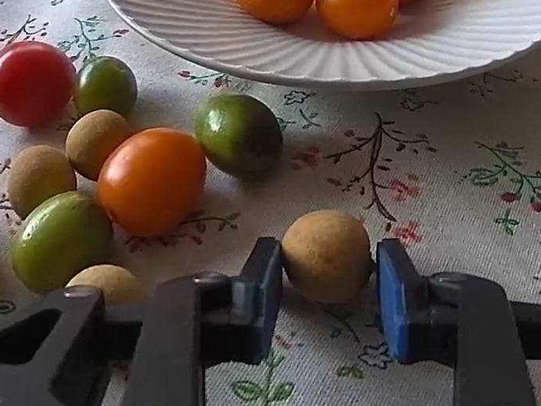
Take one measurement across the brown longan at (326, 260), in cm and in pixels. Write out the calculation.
True size ≈ 2.3 cm
Endpoints: (326, 210), (326, 304)
Size in pixels = 304 - 210 = 94 px
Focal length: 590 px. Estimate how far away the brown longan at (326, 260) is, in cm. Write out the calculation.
Depth = focal length * true size / size in pixels = 590 * 2.3 / 94 = 14.4 cm
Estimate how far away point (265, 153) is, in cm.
18.8
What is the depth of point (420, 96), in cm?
23.1
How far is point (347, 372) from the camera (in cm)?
14.4
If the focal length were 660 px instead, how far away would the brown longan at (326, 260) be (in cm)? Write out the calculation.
Depth = focal length * true size / size in pixels = 660 * 2.3 / 94 = 16.1 cm
